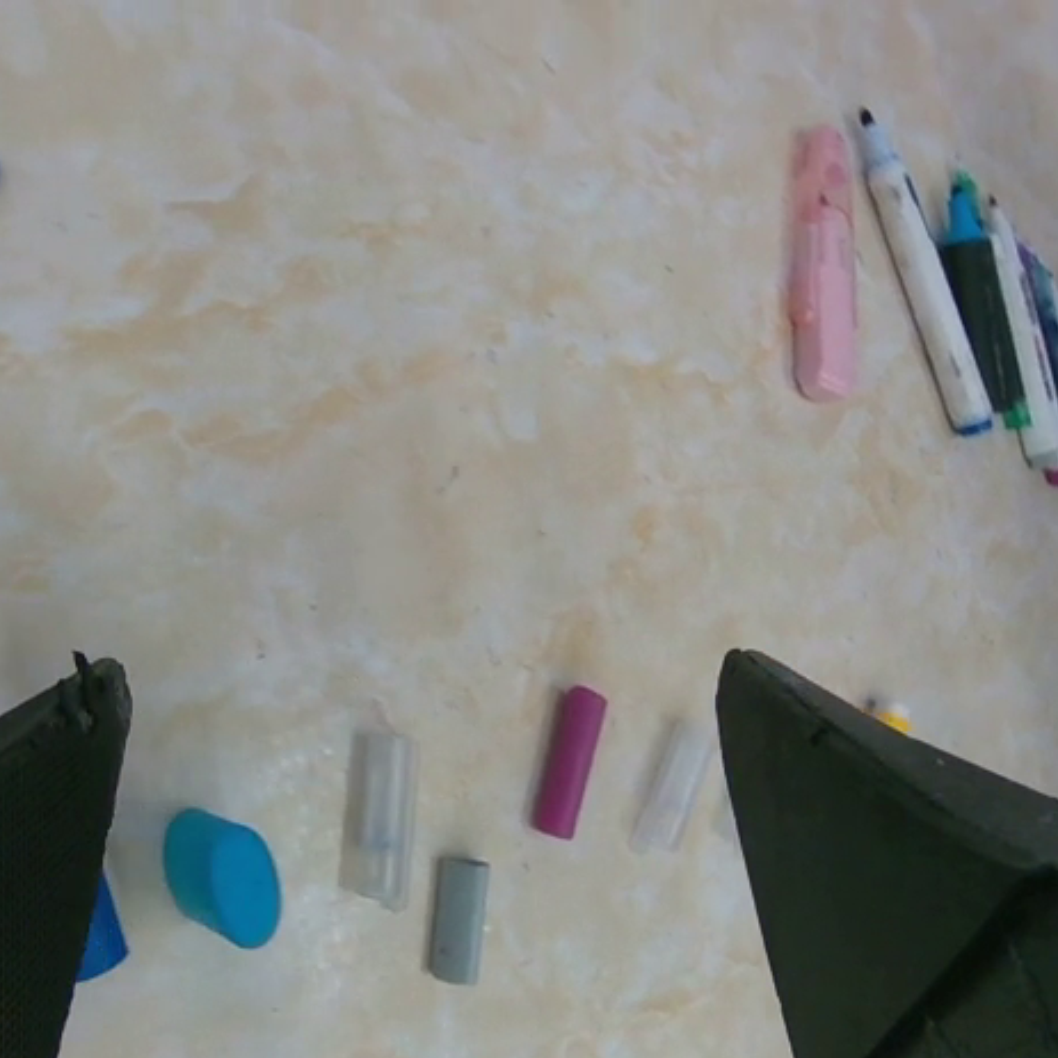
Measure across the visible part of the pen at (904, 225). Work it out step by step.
Real span ≈ 13.9 cm
Opposite edges: (864, 110), (977, 433)
Apparent span = sqrt((977 - 864)^2 + (433 - 110)^2) = 342 px
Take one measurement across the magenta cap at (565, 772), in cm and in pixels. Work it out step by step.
Real span ≈ 4.2 cm
Opposite edges: (549, 835), (588, 689)
Apparent span = sqrt((588 - 549)^2 + (835 - 689)^2) = 151 px
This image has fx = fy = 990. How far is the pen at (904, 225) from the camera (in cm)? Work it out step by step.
Distance = focal length * real span / apparent span = 990 * 13.9 / 342 = 40.2 cm
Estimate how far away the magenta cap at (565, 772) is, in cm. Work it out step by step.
Distance = focal length * real span / apparent span = 990 * 4.2 / 151 = 27.5 cm
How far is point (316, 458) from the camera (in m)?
0.259
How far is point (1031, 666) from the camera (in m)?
0.419
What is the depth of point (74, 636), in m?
0.222
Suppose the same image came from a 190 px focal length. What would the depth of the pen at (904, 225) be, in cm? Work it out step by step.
Distance = focal length * real span / apparent span = 190 * 13.9 / 342 = 7.7 cm
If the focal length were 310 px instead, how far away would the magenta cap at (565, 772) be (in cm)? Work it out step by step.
Distance = focal length * real span / apparent span = 310 * 4.2 / 151 = 8.6 cm
